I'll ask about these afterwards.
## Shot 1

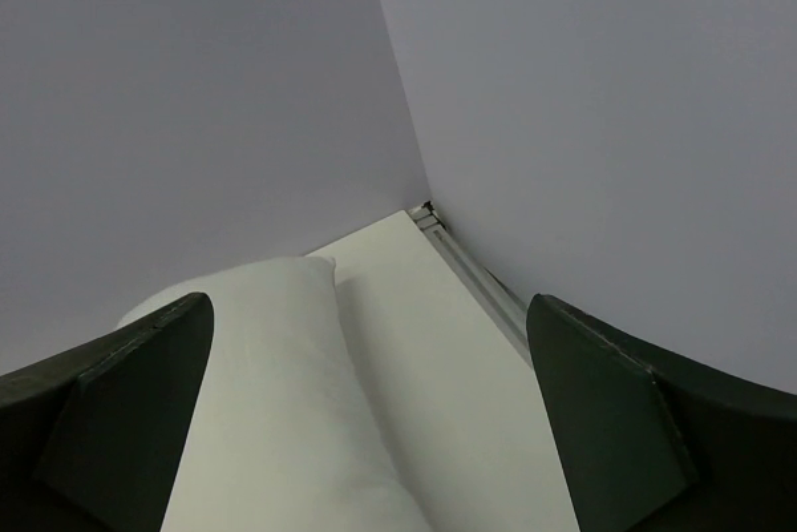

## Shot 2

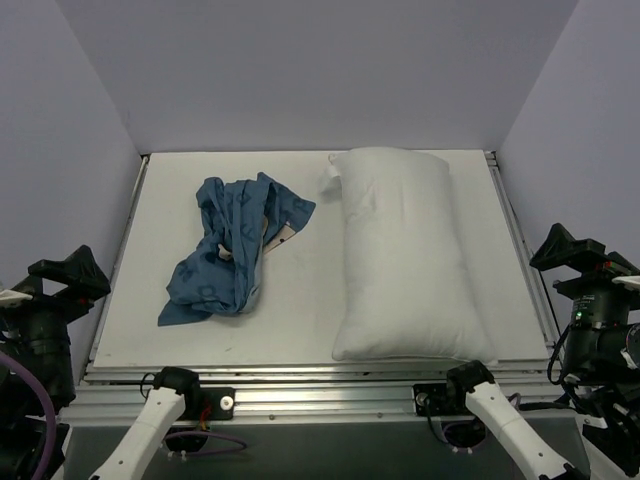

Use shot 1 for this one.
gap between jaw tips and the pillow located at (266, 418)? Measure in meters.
0.364 m
